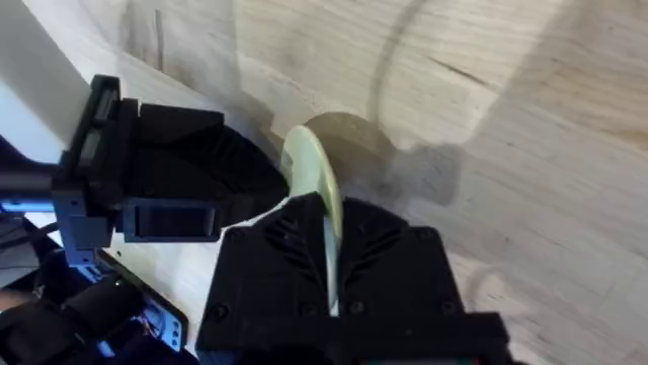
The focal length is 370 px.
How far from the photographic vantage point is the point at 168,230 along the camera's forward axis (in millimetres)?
207

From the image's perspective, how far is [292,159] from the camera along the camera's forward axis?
249 mm

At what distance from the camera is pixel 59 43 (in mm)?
343

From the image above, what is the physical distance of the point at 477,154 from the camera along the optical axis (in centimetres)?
20.0

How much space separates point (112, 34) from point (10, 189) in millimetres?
168

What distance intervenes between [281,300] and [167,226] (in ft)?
0.385

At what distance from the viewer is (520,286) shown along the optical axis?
8.58 inches

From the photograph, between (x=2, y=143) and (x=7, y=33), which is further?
(x=2, y=143)

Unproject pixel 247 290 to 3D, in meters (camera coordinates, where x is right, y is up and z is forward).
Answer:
(-0.026, -0.036, 0.119)

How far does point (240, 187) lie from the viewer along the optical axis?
22.6cm

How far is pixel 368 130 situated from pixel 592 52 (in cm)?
11.4

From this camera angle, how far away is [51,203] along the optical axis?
0.654 ft

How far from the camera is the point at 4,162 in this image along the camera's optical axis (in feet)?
0.608

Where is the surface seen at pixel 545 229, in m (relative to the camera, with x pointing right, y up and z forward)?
(0.116, -0.028, 0.198)

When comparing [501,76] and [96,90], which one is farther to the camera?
[96,90]

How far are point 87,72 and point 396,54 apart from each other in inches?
11.60

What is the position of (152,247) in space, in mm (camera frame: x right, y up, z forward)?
(-197, -79, 414)

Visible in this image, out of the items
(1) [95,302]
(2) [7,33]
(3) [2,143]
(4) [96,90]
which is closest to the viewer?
(2) [7,33]

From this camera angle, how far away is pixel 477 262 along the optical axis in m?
0.226

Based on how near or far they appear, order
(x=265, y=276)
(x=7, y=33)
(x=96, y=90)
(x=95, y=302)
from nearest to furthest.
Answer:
1. (x=265, y=276)
2. (x=7, y=33)
3. (x=96, y=90)
4. (x=95, y=302)

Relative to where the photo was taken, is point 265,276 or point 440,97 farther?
point 440,97

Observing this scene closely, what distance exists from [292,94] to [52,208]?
0.495 feet

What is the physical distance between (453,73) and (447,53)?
1.1 centimetres
